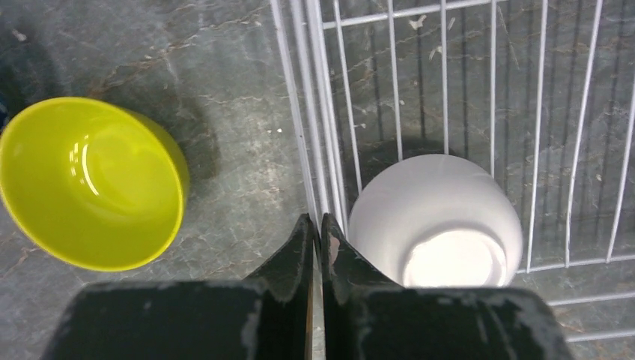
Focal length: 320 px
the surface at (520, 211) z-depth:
25.5 cm.
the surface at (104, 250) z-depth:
22.3 cm.
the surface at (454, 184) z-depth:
18.0 cm.
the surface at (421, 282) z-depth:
18.1 cm.
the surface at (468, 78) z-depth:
22.4 cm.
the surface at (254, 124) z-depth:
23.5 cm.
